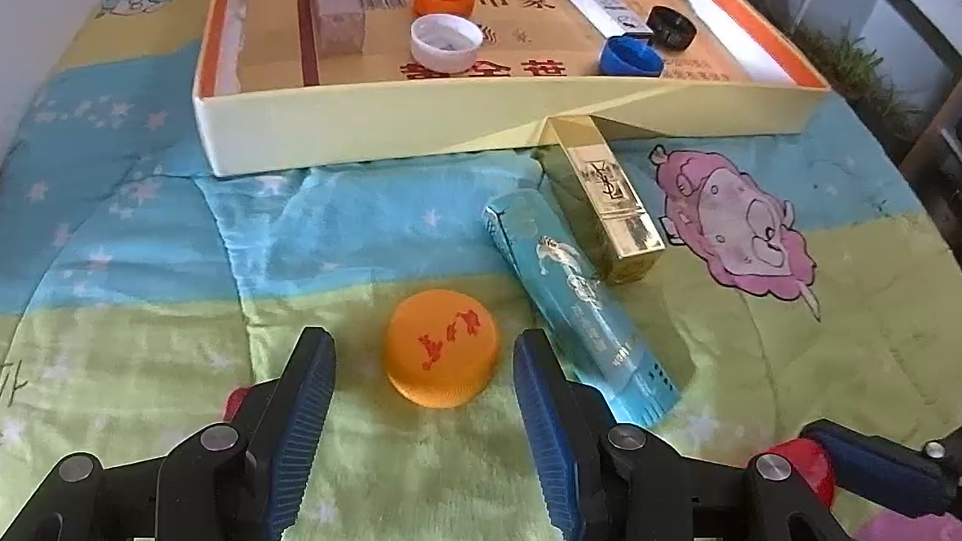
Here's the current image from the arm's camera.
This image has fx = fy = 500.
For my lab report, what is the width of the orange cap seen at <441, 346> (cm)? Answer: 3.0 centimeters
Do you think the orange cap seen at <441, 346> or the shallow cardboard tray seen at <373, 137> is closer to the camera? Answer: the orange cap
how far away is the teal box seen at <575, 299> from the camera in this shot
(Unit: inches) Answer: 5.3 inches
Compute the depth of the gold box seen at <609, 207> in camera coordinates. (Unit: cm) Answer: 14.9 centimeters
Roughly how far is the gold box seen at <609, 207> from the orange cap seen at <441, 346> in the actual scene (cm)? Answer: 6.9 centimeters
